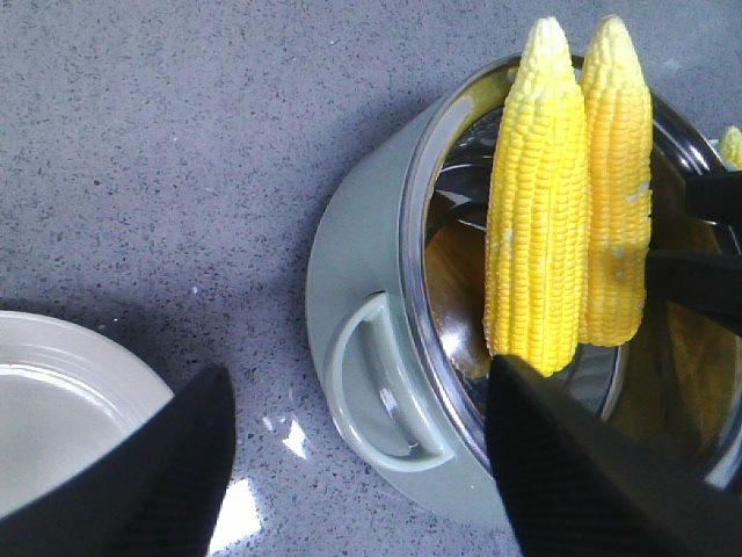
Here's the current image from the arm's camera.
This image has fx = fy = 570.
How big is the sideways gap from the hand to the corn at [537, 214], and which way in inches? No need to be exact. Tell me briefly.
From here, 3 in to the right.
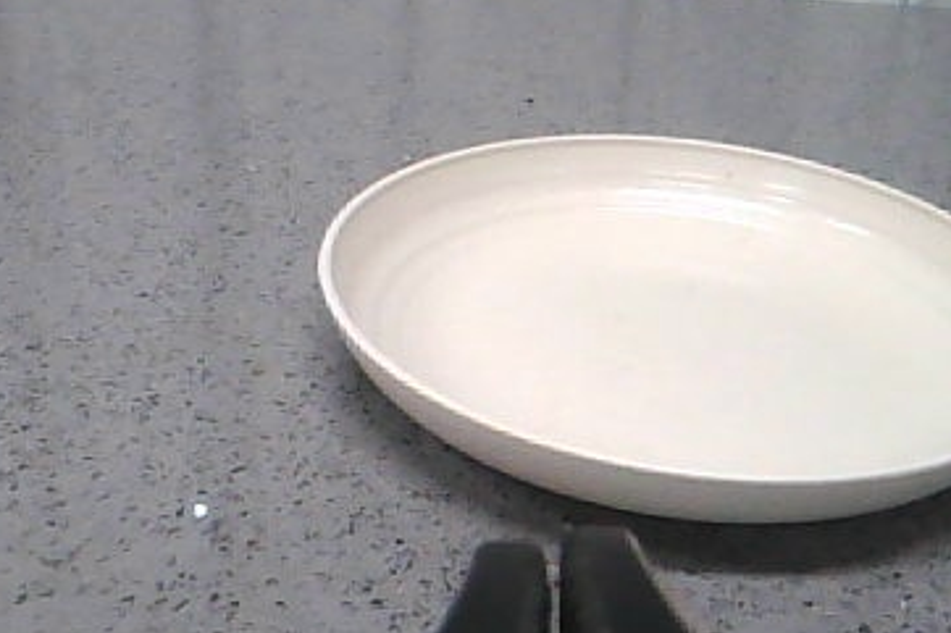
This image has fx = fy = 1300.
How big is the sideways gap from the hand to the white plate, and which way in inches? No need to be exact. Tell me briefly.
From here, 2 in to the right.
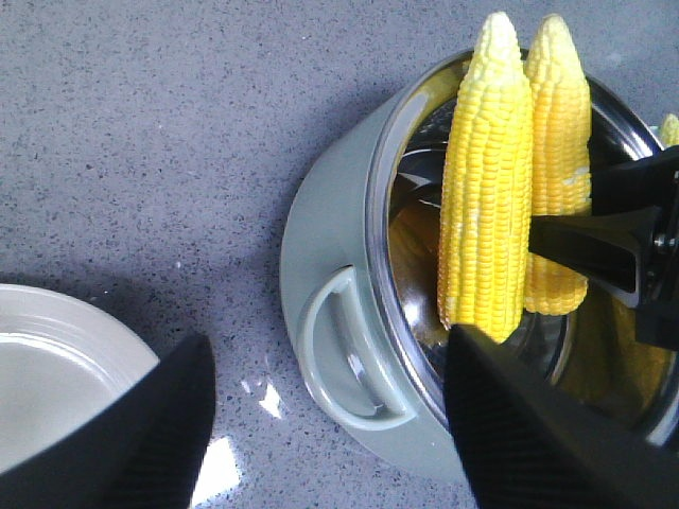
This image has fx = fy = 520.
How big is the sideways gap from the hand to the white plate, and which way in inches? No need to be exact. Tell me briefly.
From here, 5 in to the left.
